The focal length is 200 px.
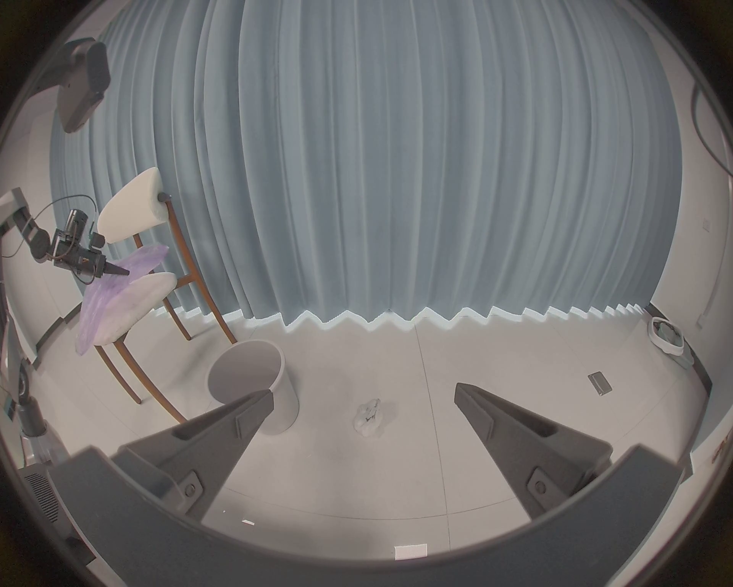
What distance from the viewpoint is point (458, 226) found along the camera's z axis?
68.8cm

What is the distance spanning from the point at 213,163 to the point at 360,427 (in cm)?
105.2

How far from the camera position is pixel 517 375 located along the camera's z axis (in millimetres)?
622

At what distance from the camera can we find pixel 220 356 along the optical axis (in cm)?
47.7

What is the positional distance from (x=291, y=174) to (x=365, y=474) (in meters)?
0.990

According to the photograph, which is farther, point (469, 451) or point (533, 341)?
point (533, 341)

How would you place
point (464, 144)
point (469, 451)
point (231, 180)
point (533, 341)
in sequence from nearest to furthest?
point (469, 451), point (464, 144), point (231, 180), point (533, 341)

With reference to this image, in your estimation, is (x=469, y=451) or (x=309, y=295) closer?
(x=469, y=451)

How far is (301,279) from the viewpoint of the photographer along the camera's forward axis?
2.988ft

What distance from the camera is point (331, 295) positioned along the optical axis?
898 millimetres

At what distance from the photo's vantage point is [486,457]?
40.9cm

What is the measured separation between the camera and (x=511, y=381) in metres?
0.608

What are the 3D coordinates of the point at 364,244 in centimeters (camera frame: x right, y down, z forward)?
(-0.7, -18.4, 72.5)

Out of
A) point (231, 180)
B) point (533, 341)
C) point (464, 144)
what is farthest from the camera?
point (533, 341)

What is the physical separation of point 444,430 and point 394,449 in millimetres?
163

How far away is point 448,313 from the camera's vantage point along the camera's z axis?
34.76 inches

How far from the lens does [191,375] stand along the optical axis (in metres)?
0.659

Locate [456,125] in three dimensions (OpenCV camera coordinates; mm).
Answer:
(317, -587, 518)

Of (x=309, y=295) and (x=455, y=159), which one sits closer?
(x=455, y=159)

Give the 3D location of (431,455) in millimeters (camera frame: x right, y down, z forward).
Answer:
(185, 454, 444)

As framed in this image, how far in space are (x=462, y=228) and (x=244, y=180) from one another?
884 mm

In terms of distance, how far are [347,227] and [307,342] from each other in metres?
0.523

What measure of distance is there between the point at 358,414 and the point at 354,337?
1.222ft
